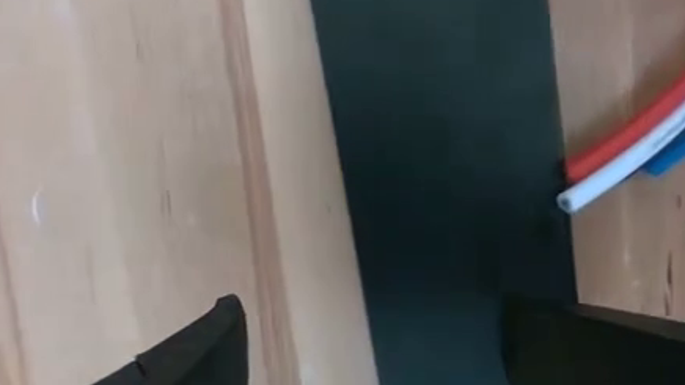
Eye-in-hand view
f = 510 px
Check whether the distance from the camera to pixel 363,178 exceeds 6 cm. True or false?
true
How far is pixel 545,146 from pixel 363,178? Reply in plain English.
Pixel 545,146 and pixel 363,178 sit about 4.4 cm from each other.
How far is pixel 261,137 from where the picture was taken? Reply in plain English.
The camera sees pixel 261,137 at a depth of 12.8 cm.
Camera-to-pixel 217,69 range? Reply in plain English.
The z-distance from the camera to pixel 217,69 is 12.7 cm.
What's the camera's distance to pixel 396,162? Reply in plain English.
From the look of it, pixel 396,162 is 12.6 cm from the camera.
